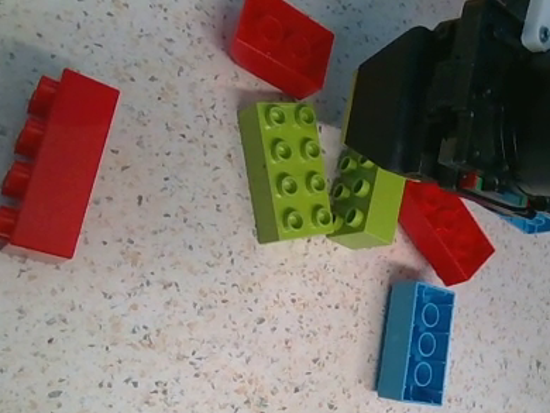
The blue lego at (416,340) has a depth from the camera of 296 millimetres.
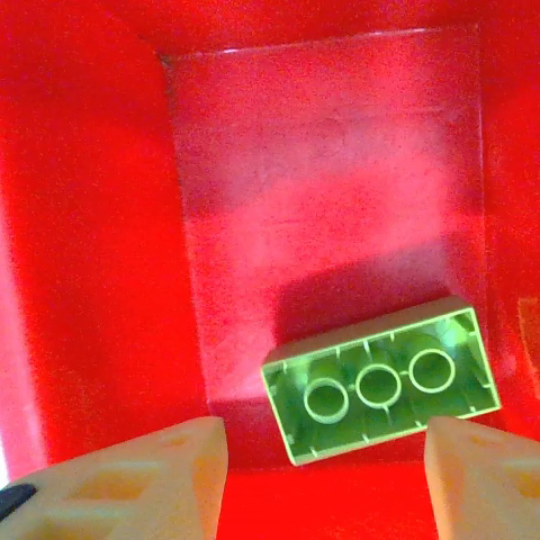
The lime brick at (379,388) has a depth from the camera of 131 millimetres.
